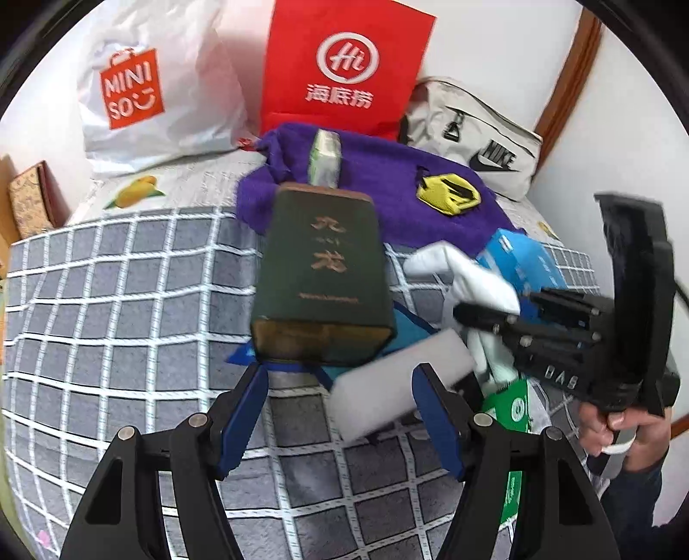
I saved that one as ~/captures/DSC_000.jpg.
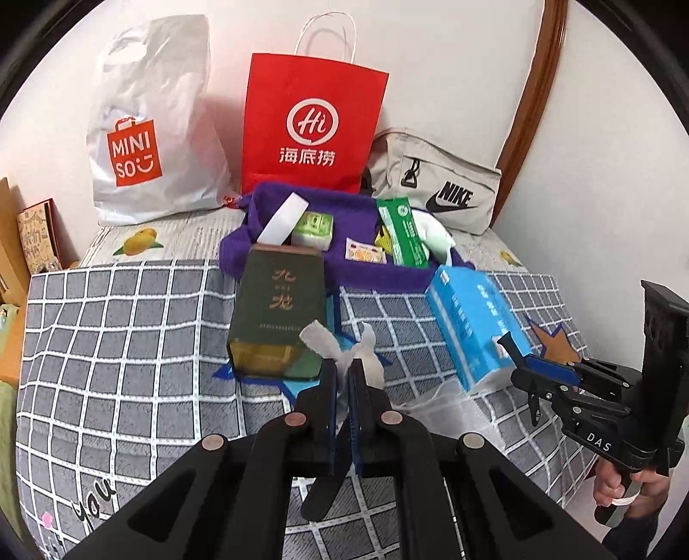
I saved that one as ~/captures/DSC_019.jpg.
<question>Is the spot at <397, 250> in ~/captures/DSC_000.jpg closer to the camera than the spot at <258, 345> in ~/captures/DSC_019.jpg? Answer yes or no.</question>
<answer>No.</answer>
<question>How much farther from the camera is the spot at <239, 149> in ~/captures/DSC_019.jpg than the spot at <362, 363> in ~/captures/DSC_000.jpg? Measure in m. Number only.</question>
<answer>0.243</answer>
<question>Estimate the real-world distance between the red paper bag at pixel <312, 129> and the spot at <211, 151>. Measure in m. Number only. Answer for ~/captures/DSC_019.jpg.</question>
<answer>0.169</answer>
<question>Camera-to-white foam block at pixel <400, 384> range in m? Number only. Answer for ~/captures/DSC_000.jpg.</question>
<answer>0.124</answer>
